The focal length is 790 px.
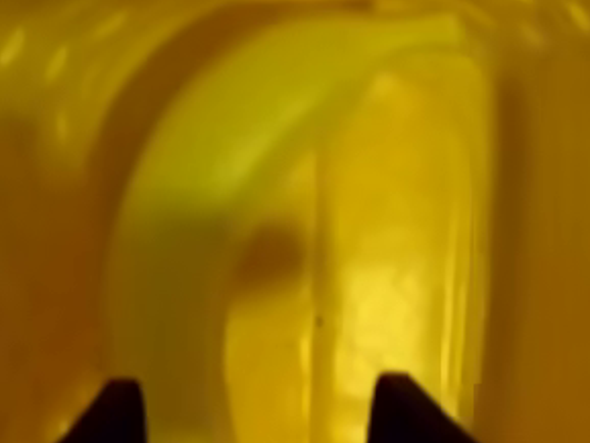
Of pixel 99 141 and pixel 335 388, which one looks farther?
pixel 335 388

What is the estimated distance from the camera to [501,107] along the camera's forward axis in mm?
226

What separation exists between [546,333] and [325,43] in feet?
0.35

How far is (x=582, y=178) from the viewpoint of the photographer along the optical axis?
0.691 ft

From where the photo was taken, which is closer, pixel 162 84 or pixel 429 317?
pixel 162 84

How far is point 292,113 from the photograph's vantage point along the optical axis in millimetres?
221

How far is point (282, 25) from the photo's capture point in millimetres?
218

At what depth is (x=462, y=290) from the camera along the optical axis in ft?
0.78

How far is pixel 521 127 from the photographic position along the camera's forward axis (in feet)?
0.74

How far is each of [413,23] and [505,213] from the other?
0.06 meters

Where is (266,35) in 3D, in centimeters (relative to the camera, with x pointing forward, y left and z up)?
(21.8, 0.8, 5.2)

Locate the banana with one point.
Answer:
[213,229]

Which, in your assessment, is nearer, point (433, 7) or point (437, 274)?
point (433, 7)

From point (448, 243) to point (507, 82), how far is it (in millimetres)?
51

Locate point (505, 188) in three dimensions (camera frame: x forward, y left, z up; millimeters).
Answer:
(230, -63, 10)

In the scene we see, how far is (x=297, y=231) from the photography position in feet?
0.76

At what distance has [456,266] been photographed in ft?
0.78
